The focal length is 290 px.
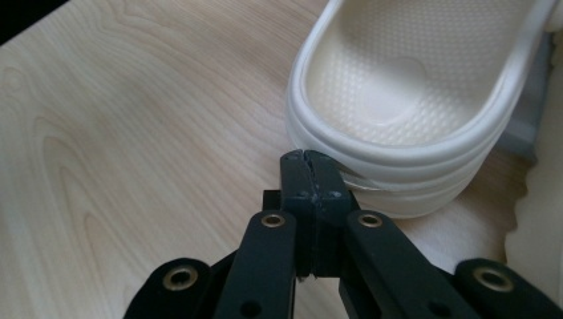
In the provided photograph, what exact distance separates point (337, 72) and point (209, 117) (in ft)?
0.303

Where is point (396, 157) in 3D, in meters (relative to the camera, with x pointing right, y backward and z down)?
(0.036, -0.090, -0.001)

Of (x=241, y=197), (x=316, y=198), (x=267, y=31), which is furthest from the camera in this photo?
(x=267, y=31)

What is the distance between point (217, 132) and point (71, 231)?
0.108m

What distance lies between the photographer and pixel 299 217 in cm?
8.1

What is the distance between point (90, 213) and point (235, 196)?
9.6cm

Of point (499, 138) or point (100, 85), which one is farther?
point (100, 85)

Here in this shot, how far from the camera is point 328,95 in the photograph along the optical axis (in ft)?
0.470

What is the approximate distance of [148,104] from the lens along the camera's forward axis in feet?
0.704

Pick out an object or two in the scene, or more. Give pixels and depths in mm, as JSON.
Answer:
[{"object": "table", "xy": [133, 133], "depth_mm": 204}]

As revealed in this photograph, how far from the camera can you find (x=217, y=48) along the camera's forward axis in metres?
0.228

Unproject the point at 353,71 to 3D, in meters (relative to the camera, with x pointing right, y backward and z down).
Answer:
(0.038, -0.151, -0.046)

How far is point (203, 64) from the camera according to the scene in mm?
222

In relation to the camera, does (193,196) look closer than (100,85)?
Yes

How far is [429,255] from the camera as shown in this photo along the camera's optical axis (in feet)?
0.425

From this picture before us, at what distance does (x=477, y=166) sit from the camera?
0.334ft

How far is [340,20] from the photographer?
150mm

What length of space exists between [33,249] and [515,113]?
28.5 centimetres
